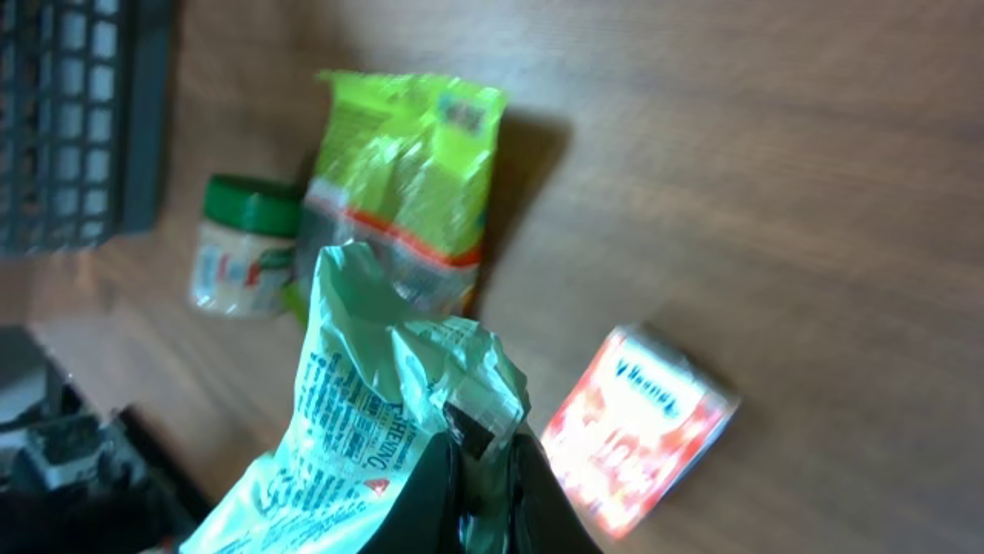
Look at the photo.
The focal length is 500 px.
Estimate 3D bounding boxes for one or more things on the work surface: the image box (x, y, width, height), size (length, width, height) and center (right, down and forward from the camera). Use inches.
1. green snack bag: [297, 71, 209, 243], [5.2, 4.8, 1.4], [-2.0, -1.8, 10.9] in

